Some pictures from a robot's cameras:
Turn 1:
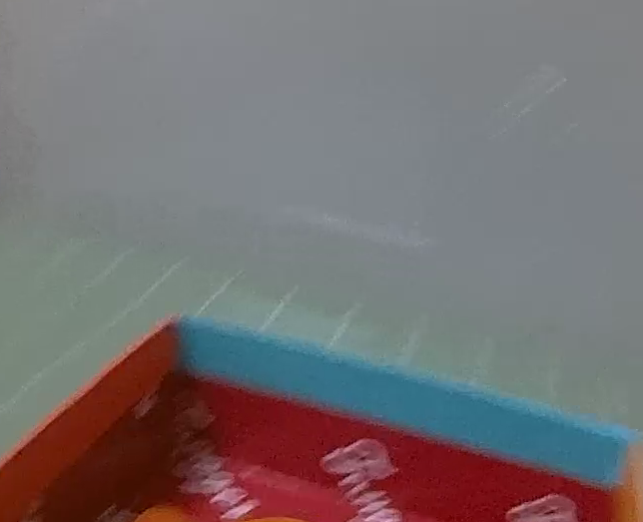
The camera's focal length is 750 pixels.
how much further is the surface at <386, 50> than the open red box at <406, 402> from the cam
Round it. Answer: 19 centimetres
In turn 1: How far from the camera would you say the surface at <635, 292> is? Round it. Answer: 42 centimetres
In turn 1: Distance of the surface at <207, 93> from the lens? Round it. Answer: 48 centimetres
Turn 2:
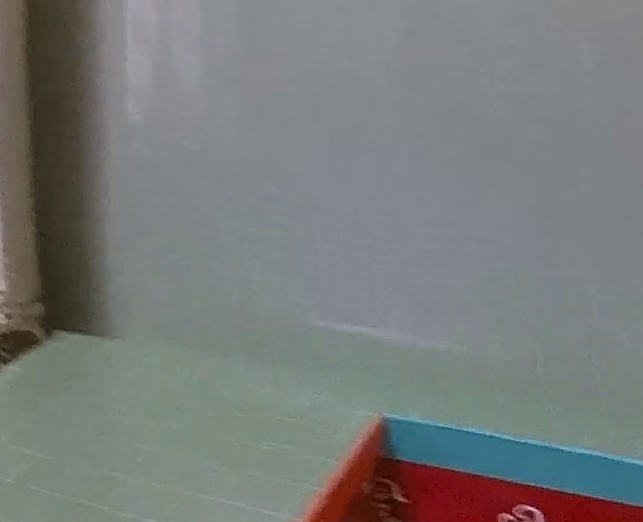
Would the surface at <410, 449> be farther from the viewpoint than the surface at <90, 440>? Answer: No
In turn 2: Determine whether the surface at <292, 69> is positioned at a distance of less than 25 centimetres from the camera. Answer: No
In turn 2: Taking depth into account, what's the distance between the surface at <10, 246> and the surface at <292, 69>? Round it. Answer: 28 centimetres
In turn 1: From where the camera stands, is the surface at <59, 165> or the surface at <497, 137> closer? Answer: The surface at <497, 137>
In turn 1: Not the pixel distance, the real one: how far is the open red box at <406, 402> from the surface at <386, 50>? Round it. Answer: 26 centimetres
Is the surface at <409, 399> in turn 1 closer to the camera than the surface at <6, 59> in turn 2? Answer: Yes
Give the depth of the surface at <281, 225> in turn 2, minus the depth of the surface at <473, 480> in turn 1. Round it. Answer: 35 centimetres
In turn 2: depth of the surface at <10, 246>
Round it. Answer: 60 centimetres
